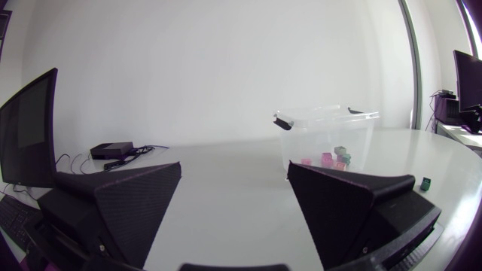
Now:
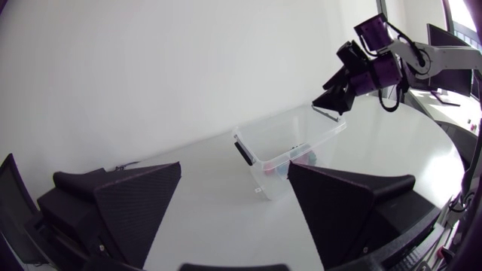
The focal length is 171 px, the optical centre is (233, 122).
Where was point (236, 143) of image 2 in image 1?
[276, 119]
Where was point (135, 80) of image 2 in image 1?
[190, 70]
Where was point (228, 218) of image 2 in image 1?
[248, 197]
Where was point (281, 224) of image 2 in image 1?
hidden
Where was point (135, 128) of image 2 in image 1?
[177, 113]
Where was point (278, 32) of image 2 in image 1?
[321, 55]
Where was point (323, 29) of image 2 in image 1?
[362, 59]
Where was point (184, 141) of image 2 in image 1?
[220, 139]
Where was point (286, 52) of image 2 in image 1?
[328, 74]
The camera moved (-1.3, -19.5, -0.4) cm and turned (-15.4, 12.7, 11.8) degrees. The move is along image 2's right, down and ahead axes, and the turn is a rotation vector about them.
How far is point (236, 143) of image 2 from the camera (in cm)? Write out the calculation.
Match in image 1: (276, 119)
Lens distortion: small
With the camera's turn undone = (276, 119) rotated by (15.4, -12.7, -11.8) degrees = (232, 67)
Parallax in y = 67 - 143 = -76 px
Pixels from centre = 67 - 122 = -55 px
Depth = (focal length * move down - pixels from centre * move ahead) / parallax = (171 * (-19.5) - (-55) * (-0.4)) / (-76) = (-3334.5 - 22) / (-76) = -3356.5 / (-76) = 44.2 cm
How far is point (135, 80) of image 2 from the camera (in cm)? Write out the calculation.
Match in image 1: (190, 70)
Lens distortion: too large to triangulate
Estimated depth: about 61.0 cm
